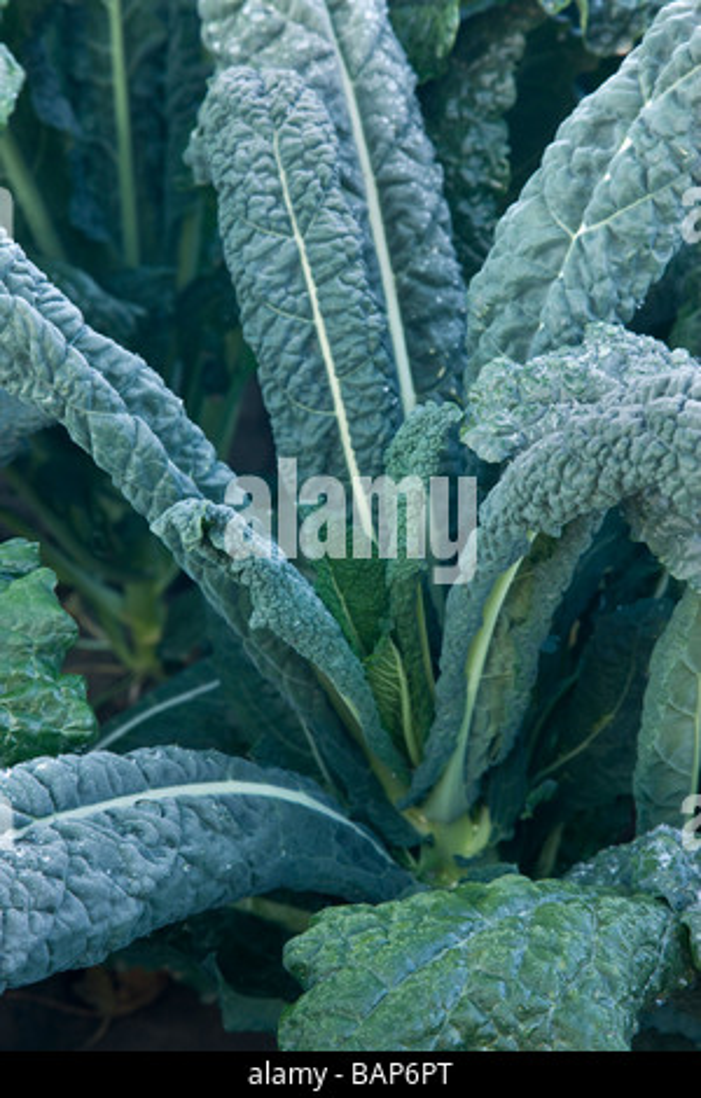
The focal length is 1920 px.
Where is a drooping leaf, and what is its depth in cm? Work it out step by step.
Location: (300, 274)
Edge pixels: (244, 73), (351, 480)
Apparent span = sqrt((351 - 244)**2 + (480 - 73)**2) = 421 px
Physical span ~ 17.8 cm
Distance = focal length * physical span / apparent span = 1920 * 17.8 / 421 = 81.2 cm
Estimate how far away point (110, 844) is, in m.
0.723
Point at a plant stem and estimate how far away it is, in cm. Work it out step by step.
Location: (475, 664)
Edge pixels: (440, 821), (522, 557)
Apparent span = sqrt((522 - 440)**2 + (821 - 557)**2) = 276 px
Physical span ~ 12.2 cm
Distance = focal length * physical span / apparent span = 1920 * 12.2 / 276 = 84.9 cm
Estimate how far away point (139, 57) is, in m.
1.061
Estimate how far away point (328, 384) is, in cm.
82.4
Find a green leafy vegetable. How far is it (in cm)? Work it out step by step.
Location: (482, 970)
Edge pixels: (304, 984), (683, 951)
Apparent span = sqrt((683 - 304)**2 + (984 - 951)**2) = 380 px
Physical span ~ 13.7 cm
Distance = focal length * physical span / apparent span = 1920 * 13.7 / 380 = 69.2 cm
